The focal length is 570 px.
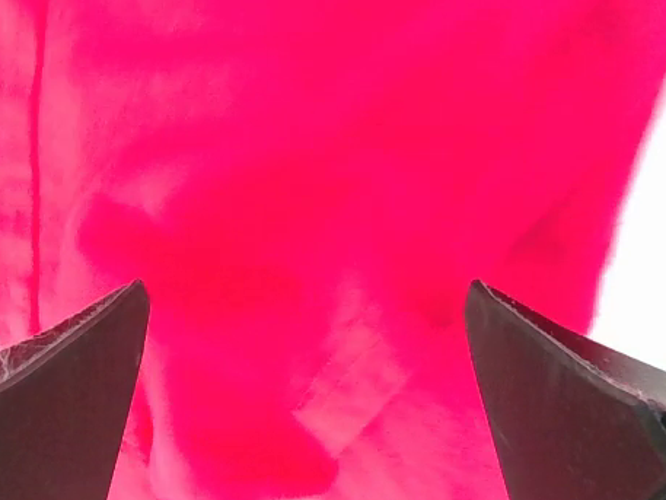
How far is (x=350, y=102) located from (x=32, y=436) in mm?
108

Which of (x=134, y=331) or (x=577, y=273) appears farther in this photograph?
(x=577, y=273)

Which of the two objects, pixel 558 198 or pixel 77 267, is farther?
pixel 77 267

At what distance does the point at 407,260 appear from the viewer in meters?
0.165

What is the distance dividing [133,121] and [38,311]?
8.4 centimetres

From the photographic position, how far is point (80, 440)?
0.355ft

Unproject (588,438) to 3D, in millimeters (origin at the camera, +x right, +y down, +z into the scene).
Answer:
(38, 28, 88)

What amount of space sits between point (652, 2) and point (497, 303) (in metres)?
0.082

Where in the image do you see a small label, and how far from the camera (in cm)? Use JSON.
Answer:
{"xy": [351, 385], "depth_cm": 18.3}

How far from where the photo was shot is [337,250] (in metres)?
0.168

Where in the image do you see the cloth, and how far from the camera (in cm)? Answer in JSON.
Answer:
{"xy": [314, 88], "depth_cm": 15.3}

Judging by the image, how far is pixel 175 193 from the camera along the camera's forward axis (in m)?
0.170

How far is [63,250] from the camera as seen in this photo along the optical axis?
19.0 centimetres

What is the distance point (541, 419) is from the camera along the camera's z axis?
0.105 meters

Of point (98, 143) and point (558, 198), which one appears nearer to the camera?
point (558, 198)

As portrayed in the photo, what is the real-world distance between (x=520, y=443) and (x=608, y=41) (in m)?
0.098

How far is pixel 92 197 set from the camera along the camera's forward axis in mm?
178

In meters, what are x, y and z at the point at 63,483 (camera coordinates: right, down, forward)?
(-0.048, 0.041, 0.101)

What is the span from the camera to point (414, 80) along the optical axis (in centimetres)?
14.9
